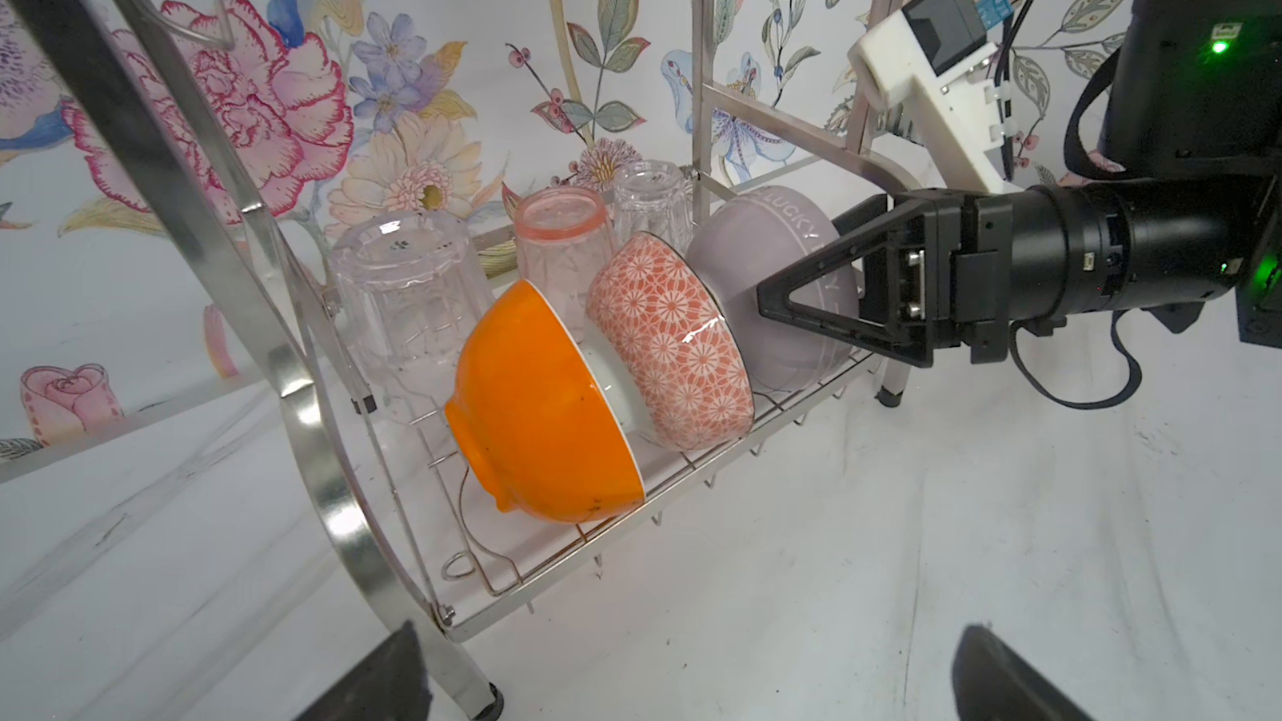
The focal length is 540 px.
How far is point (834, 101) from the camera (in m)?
0.73
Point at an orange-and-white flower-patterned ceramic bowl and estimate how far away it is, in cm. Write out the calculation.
Position in the image: (652, 308)
Endpoints: (619, 251), (724, 440)
Span in pixels = sqrt((724 - 619)^2 + (440 - 251)^2) = 216 px
True span ≈ 10.1 cm
Distance from the camera = focal length * true span / span in pixels = 540 * 10.1 / 216 = 25.2 cm
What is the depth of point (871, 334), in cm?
24.2
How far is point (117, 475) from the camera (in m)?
0.35
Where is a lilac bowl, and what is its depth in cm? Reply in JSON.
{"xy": [770, 225], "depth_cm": 27.8}
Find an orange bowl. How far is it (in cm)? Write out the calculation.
Position in the image: (530, 415)
Endpoints: (478, 323), (586, 521)
Span in pixels = sqrt((586 - 478)^2 + (521 - 323)^2) = 226 px
True span ≈ 9.7 cm
Distance from the camera = focal length * true span / span in pixels = 540 * 9.7 / 226 = 23.2 cm
